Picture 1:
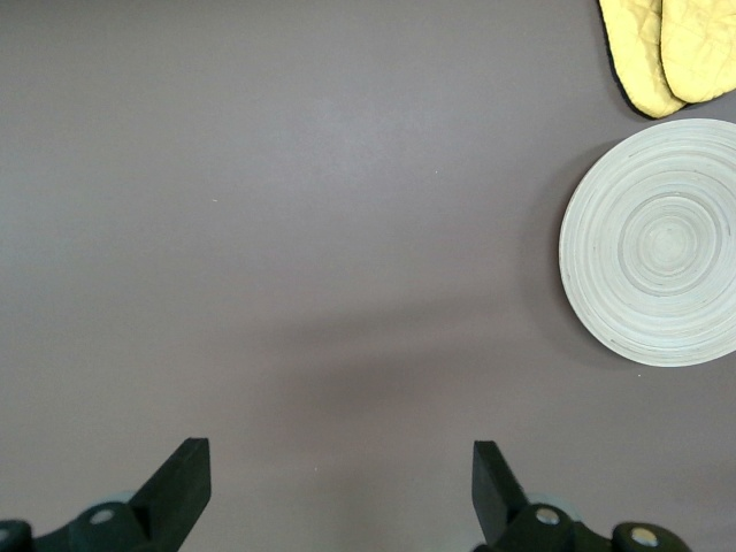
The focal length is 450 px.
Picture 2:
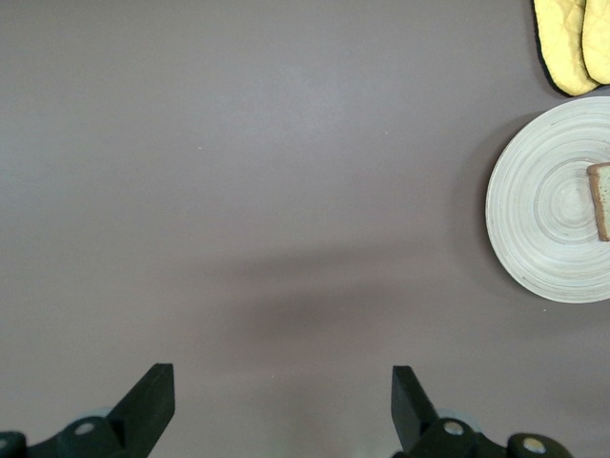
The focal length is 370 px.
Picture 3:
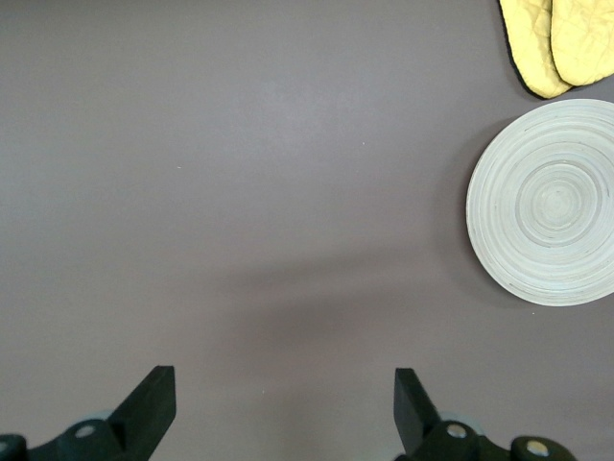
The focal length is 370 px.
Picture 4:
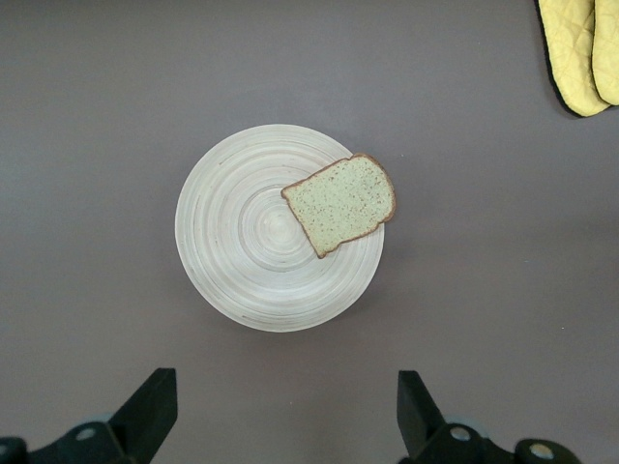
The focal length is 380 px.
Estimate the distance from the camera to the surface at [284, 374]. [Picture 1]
58.9 centimetres
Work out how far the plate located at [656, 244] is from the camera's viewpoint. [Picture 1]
55.3 centimetres
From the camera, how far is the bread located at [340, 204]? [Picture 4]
52.2 centimetres
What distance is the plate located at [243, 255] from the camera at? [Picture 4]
56.7 centimetres
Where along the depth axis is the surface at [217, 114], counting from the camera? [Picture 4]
54.5 centimetres
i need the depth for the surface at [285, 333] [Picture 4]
59.4 centimetres
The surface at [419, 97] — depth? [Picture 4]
54.3 centimetres
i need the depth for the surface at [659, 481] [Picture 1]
61.1 centimetres
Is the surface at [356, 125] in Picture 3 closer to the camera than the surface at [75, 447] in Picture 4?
Nope
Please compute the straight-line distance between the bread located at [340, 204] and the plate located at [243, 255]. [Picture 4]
16.8 centimetres
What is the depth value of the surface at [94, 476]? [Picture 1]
61.6 centimetres
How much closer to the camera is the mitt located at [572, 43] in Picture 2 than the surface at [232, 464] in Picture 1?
10.2 centimetres
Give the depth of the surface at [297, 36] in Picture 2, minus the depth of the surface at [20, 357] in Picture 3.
-8.2 centimetres
